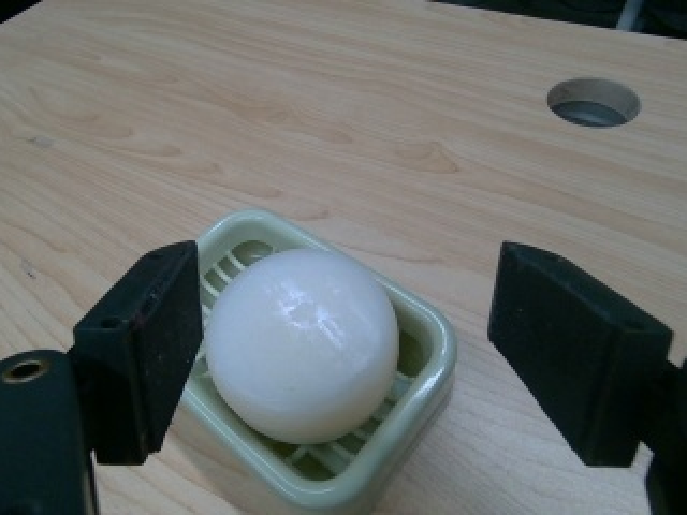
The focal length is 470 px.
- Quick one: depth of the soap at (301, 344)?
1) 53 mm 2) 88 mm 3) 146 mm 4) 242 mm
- 3
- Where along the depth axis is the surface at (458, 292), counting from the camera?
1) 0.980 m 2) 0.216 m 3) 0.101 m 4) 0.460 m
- 2
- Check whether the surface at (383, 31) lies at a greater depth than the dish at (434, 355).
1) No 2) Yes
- 2
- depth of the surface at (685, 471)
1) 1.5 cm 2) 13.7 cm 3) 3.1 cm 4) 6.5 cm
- 4
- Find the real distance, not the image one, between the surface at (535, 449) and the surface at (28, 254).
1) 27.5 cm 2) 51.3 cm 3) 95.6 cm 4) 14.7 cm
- 1
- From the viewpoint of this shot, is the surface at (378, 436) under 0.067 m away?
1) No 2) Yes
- 1
